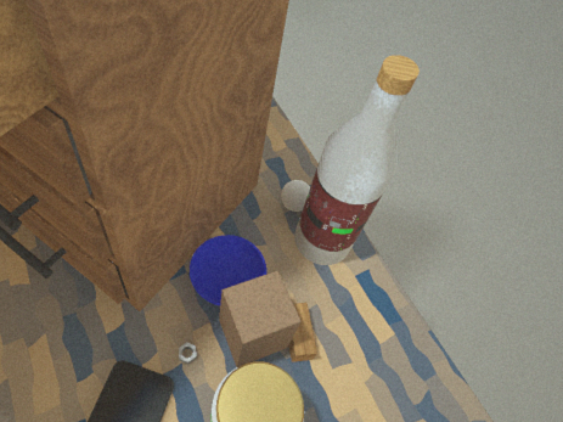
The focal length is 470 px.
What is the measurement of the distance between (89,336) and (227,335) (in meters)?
0.159

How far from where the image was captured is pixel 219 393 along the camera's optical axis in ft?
1.386

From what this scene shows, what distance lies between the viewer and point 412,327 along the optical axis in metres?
0.597

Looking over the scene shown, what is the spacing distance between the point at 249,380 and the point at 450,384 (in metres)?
0.265

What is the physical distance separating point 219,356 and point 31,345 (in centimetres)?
21.1

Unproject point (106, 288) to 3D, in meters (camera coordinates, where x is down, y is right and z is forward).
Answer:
(0.087, -0.196, 0.522)

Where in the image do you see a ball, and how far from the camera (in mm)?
(294, 195), 626 mm

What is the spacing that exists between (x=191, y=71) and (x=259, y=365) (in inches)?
10.49

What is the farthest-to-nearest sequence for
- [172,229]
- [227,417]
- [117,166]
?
[172,229]
[227,417]
[117,166]

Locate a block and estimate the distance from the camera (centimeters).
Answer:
(303, 337), 54.0 centimeters

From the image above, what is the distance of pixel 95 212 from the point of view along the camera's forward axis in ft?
1.260

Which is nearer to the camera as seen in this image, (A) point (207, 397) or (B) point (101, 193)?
(B) point (101, 193)

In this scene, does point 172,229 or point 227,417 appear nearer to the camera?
point 227,417

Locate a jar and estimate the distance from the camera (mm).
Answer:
(257, 416), 417 mm

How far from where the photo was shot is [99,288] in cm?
56.3

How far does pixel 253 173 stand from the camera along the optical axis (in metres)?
0.627

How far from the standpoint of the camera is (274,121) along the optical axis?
74.1cm

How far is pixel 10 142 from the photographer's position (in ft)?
1.153

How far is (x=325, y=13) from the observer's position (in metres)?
2.300

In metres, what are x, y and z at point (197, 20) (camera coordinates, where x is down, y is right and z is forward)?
(-0.131, -0.058, 0.316)

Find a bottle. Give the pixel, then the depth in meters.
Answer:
[355, 168], 0.457 meters
